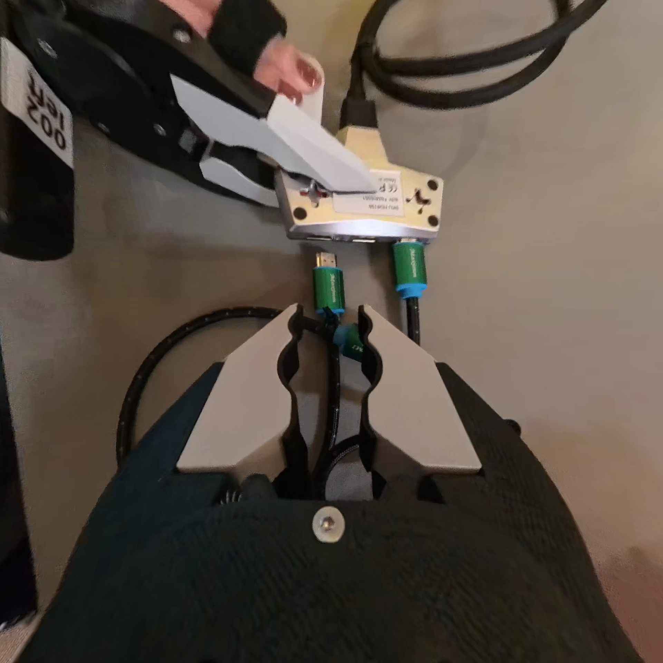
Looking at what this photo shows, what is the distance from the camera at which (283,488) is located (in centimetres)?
15.8

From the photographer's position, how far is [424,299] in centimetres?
17.2

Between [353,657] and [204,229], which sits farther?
[204,229]

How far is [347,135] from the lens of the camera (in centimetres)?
15.6

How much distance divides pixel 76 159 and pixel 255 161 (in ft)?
0.489

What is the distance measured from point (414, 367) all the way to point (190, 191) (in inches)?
7.67

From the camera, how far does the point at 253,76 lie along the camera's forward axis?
4.94 inches

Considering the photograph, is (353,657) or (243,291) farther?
(243,291)

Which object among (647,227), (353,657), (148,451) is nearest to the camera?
(353,657)

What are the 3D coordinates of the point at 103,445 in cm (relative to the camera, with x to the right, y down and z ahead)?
(-13.8, 6.9, 16.8)

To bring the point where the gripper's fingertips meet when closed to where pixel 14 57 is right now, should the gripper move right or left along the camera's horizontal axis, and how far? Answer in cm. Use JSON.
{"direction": "left", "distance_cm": 12.9}

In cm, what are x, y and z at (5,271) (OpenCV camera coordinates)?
(-22.4, -4.1, 19.1)

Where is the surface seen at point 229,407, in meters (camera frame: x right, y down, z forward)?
(-0.029, 0.021, 0.078)

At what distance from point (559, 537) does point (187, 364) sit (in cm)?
18.1

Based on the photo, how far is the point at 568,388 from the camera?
0.158 m

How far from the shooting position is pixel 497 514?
55mm

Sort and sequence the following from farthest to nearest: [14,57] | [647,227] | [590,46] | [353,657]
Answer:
[590,46]
[647,227]
[14,57]
[353,657]

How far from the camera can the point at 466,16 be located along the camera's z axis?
20.5 centimetres

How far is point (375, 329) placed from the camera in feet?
0.368

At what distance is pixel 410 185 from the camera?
15.9cm

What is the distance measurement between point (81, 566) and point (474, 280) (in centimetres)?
19.4

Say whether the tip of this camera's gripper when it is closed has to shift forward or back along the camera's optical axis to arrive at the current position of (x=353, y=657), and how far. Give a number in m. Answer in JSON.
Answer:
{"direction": "back", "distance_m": 0.116}

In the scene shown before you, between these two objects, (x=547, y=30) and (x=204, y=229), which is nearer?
(x=547, y=30)

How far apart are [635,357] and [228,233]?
0.257m

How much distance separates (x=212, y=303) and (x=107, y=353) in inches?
2.89

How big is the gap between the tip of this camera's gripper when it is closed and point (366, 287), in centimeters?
3.5

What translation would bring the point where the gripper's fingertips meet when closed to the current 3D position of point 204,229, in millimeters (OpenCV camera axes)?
(-86, -56, 35)
